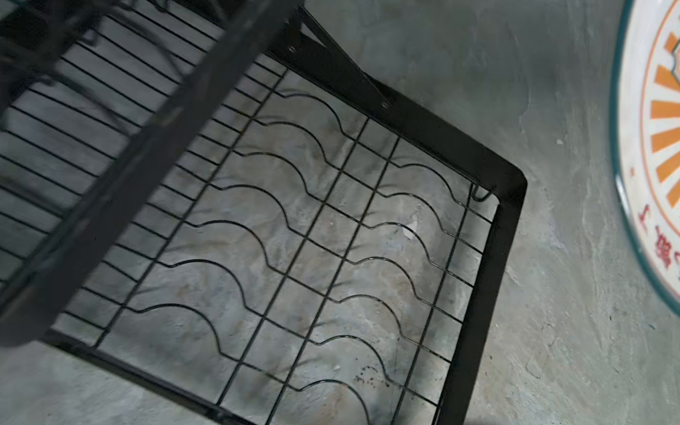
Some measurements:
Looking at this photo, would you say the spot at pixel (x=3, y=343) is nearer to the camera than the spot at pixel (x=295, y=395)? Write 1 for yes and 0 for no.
1

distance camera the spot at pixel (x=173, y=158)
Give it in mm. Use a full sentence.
The distance between the lens and the spot at pixel (x=173, y=158) is 119 millimeters.

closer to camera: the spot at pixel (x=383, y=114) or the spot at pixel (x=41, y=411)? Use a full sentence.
Comparing the spot at pixel (x=383, y=114) with the spot at pixel (x=41, y=411), the nearer to the camera is the spot at pixel (x=41, y=411).

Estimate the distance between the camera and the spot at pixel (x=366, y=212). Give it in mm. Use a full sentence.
From the viewpoint of this photo, the spot at pixel (x=366, y=212) is 363 millimeters away.

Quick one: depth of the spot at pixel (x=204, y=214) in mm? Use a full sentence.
Looking through the camera, the spot at pixel (x=204, y=214) is about 345 millimeters away.

